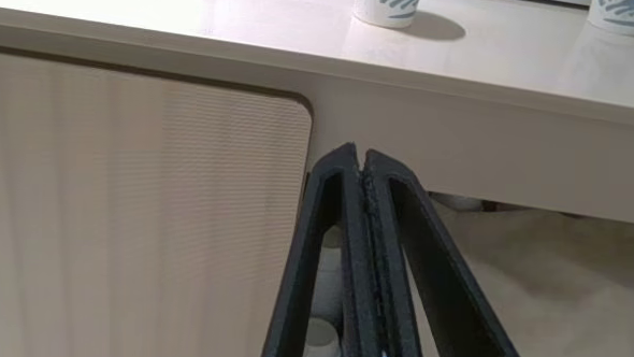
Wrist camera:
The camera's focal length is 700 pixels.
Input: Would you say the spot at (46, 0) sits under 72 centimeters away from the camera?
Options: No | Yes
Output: Yes
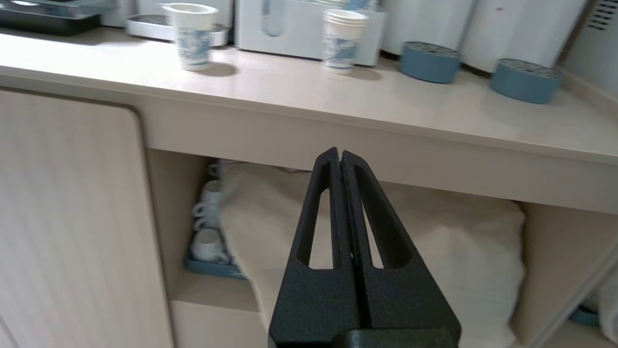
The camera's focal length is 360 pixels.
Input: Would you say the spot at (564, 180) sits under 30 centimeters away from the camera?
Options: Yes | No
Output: No
